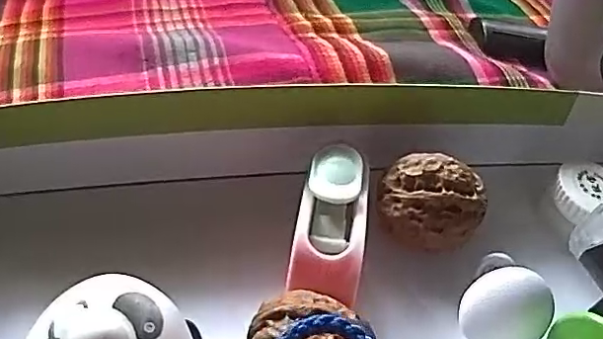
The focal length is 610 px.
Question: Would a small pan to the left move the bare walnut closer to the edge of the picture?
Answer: yes

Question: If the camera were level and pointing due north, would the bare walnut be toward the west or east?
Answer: east

